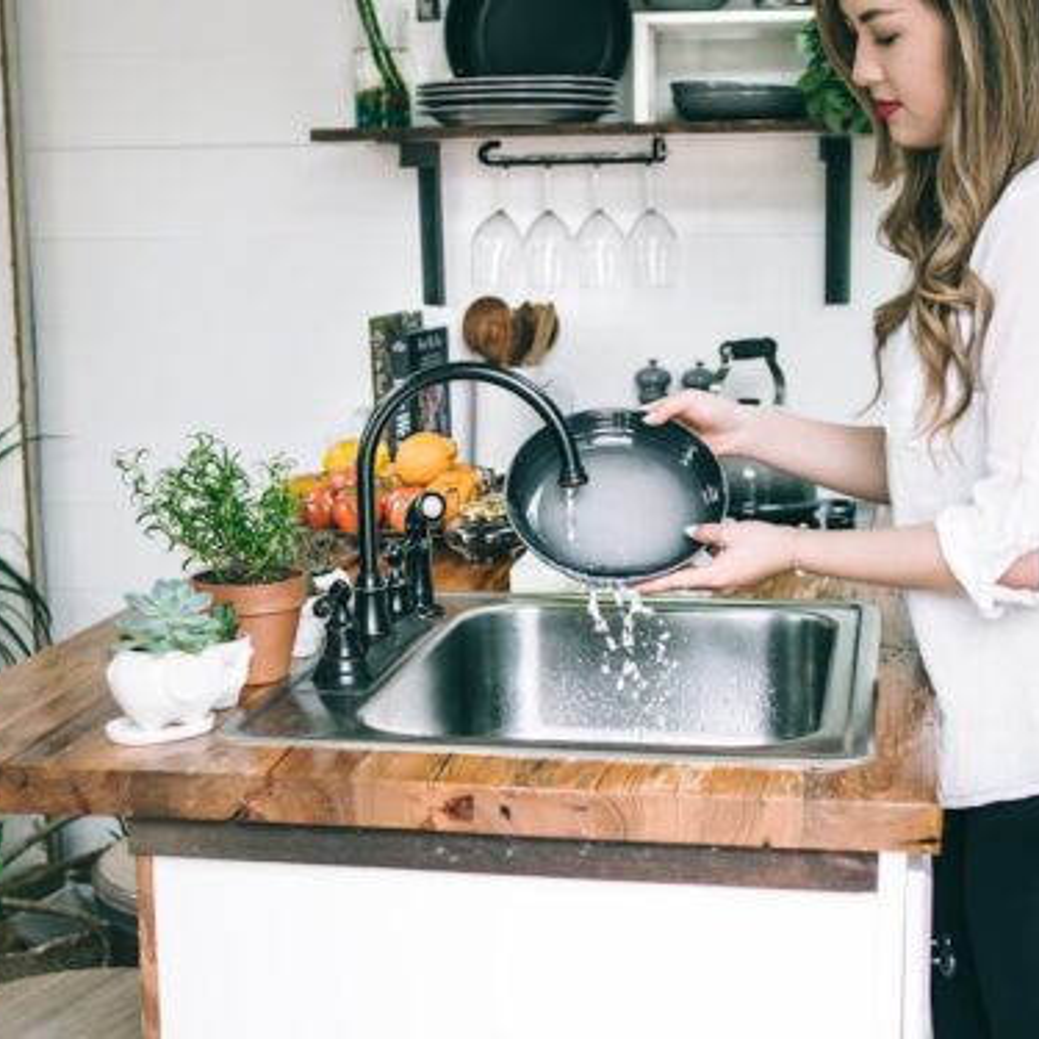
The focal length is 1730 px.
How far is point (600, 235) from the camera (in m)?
3.057
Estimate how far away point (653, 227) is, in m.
3.043
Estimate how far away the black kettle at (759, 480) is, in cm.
272.5
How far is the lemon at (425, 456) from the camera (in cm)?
267.0
